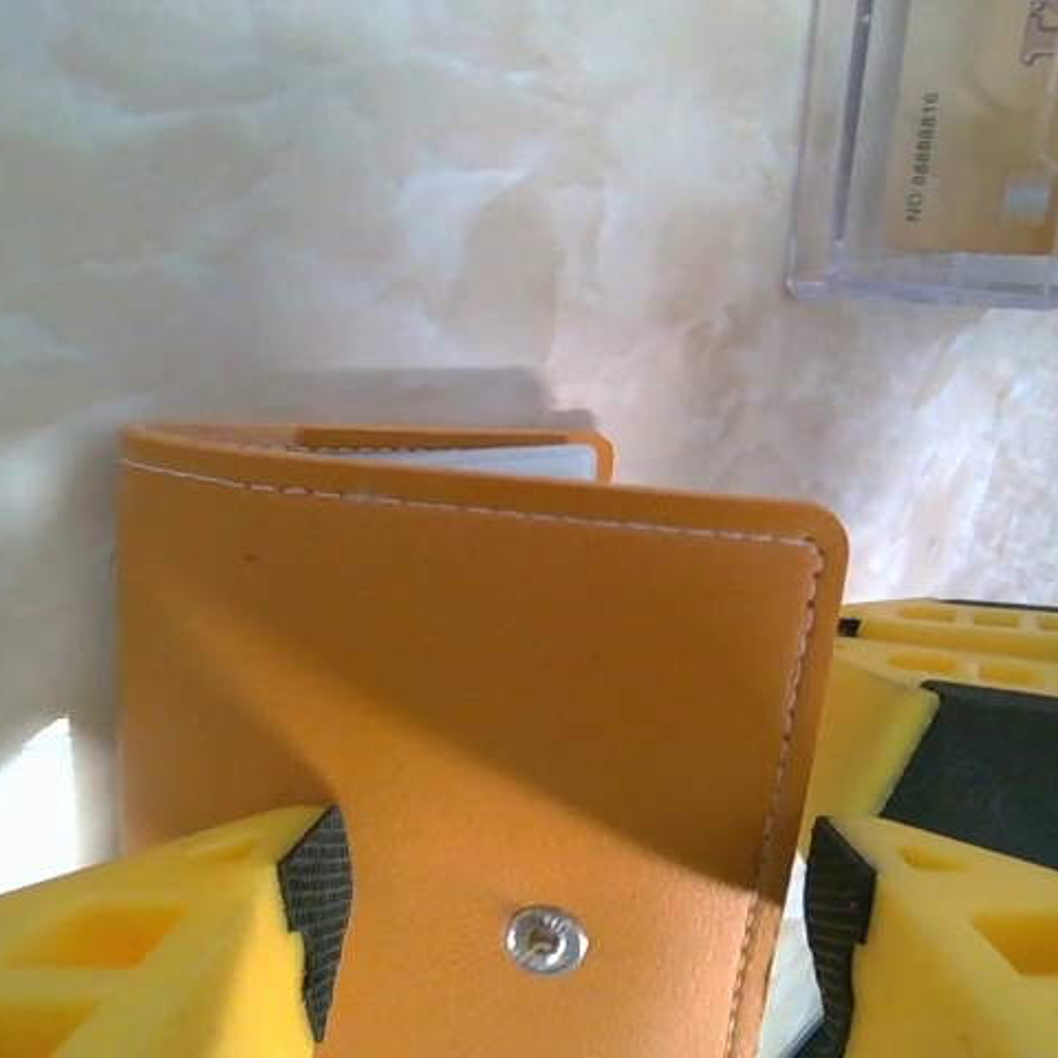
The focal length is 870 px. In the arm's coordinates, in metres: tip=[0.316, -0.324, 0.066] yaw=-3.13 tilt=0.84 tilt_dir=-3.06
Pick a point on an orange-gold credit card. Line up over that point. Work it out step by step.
Orange-gold credit card: at (1043, 111)
Spot straight below the gripper: (579, 852)
Gap right in the image ≈ 0.147 m
Gap up in the image ≈ 0.079 m
Image right, in the arm's axes = (cos(yaw), sin(yaw)) = (cos(-3.13), sin(-3.13)) = (-1.000, -0.012)
Image up, in the arm's axes = (-sin(yaw), cos(yaw)) = (0.012, -1.000)
Move = gap right × image right + gap up × image up = 0.147 × (-1.000, -0.012) + 0.079 × (0.012, -1.000) = (-0.146, -0.081) m
Target = tip + move = (0.316, -0.324) + (-0.146, -0.081) = (0.170, -0.405) m
Distance to move = √((-0.146)² + (-0.081)²) = 0.167 m
Lined up before moving (within 0.02 m)? 0.167 ≥ 0.02, so no
